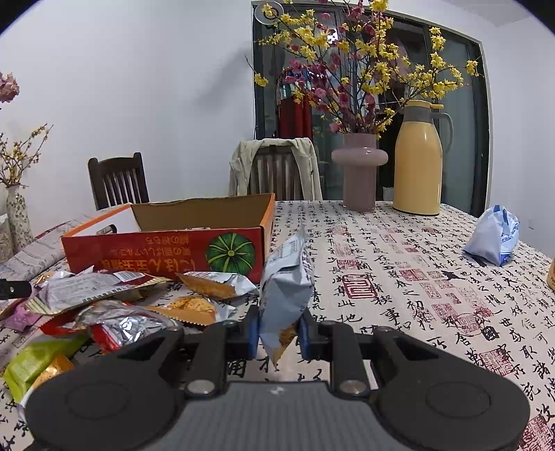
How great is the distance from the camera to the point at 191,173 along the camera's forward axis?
1.90 meters

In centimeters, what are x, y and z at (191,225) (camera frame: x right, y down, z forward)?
(-18.1, -5.1, 51.8)

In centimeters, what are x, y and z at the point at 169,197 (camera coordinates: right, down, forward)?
(-76.2, -36.4, 165.8)

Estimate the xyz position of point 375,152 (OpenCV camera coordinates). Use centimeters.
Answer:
(24.0, -24.1, 57.7)

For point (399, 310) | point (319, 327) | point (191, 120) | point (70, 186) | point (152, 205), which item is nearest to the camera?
point (319, 327)

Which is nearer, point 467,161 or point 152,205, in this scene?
point 152,205

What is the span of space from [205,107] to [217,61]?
424 millimetres

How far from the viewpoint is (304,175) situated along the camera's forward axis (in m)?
1.42

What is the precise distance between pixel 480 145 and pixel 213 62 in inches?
102.81

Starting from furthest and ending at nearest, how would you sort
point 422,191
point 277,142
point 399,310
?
1. point 277,142
2. point 422,191
3. point 399,310

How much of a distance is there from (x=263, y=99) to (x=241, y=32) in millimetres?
689

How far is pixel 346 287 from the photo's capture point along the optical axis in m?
0.29

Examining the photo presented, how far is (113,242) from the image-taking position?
0.955ft

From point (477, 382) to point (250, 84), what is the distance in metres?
2.26

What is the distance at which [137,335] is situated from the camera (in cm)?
14.9

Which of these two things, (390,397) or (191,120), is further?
(191,120)

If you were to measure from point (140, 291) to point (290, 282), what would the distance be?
0.25 m

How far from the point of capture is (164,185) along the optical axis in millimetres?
1576

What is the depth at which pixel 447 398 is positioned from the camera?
0.04 m

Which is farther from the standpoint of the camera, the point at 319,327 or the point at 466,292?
the point at 466,292

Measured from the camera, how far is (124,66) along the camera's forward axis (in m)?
0.93

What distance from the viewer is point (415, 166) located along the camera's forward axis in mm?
571

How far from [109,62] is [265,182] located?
3.787ft
